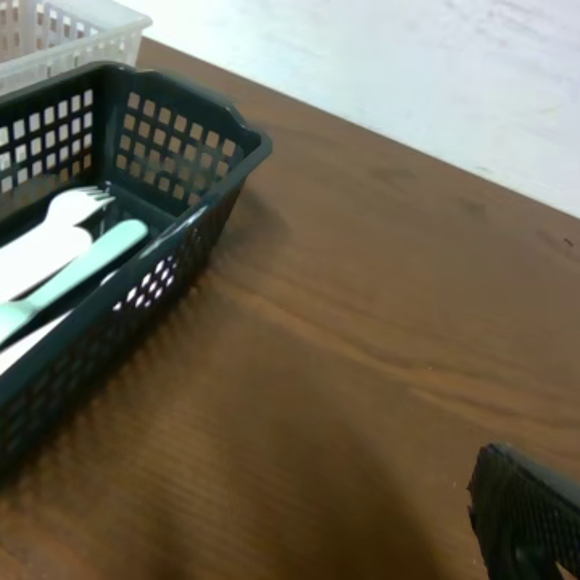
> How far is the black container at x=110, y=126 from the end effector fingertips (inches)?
My estimate: 11.9in.
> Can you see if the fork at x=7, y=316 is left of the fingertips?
yep
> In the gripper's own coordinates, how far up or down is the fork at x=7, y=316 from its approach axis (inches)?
It's 1.8in down in the gripper's frame.
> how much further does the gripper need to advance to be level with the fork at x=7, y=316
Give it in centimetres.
I'd say 15.2cm.
